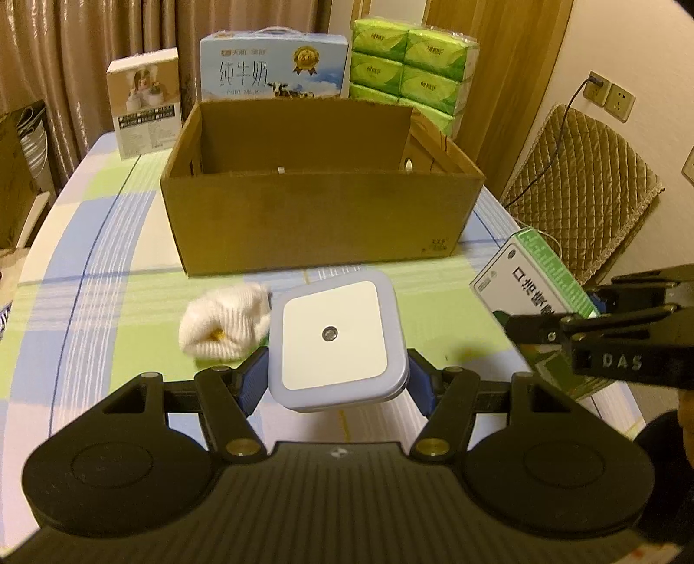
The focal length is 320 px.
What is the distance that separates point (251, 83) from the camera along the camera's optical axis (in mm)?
510

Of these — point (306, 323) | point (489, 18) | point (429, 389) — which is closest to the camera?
point (429, 389)

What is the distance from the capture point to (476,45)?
0.490 metres

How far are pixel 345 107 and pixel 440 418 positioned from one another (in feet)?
1.510

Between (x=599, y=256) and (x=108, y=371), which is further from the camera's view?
(x=599, y=256)

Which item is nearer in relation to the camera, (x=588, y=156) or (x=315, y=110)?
(x=315, y=110)

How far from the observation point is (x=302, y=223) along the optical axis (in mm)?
319

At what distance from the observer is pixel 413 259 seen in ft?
1.340

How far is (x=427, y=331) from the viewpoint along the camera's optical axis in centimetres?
33.5

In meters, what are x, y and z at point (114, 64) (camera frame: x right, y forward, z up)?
(-0.401, 0.377, 0.378)

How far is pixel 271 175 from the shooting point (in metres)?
0.268

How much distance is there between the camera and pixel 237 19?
38.67 inches

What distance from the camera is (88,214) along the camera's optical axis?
15.09 inches

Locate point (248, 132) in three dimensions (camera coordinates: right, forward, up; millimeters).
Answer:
(-133, 430, 212)

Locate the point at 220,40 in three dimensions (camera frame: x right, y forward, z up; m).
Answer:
(-0.210, 0.437, 0.421)

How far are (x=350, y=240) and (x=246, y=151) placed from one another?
0.238 metres

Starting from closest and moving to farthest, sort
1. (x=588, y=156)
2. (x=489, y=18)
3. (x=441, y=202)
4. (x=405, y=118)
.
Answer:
1. (x=441, y=202)
2. (x=405, y=118)
3. (x=489, y=18)
4. (x=588, y=156)

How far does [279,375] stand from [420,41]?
660mm

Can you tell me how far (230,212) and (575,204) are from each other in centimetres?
87.8

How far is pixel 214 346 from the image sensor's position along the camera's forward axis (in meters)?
0.264

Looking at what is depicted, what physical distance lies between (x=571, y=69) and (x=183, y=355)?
116.9 cm

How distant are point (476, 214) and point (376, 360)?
45.2 cm
